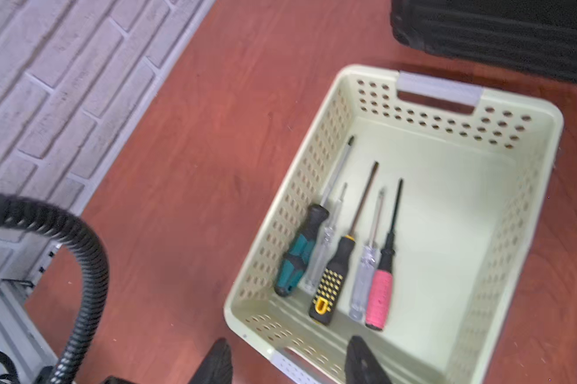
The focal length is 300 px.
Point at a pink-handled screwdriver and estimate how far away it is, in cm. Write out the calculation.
Location: (382, 278)
Endpoints: (374, 329), (402, 179)
Span in pixels = √((402 − 374)² + (329 − 179)²) = 153 px
True span ≈ 16.1 cm
Depth = focal length × true span ÷ span in pixels = 300 × 16.1 ÷ 153 = 31.6 cm
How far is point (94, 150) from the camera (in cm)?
61.0
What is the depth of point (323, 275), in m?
0.332
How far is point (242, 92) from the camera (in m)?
0.506
